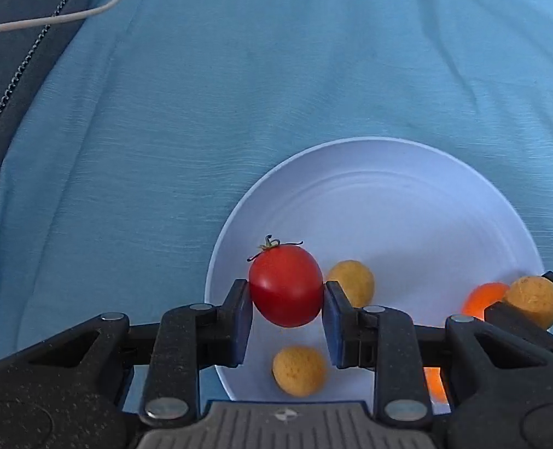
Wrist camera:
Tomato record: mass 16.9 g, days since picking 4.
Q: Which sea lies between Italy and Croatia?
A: The Adriatic Sea
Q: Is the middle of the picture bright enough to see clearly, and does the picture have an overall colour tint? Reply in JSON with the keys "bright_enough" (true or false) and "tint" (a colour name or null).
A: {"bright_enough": true, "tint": "blue"}
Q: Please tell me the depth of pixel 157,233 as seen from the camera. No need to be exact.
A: 23 cm.
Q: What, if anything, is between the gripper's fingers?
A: The gripper has a red tomato between its fingers.
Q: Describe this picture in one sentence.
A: Black gripper fingers are around a red tomato above a pale plate that also has small round tan items and something orange on it, all on a blue cloth.
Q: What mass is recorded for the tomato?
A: The tomato's recorded mass is 16.9 g.
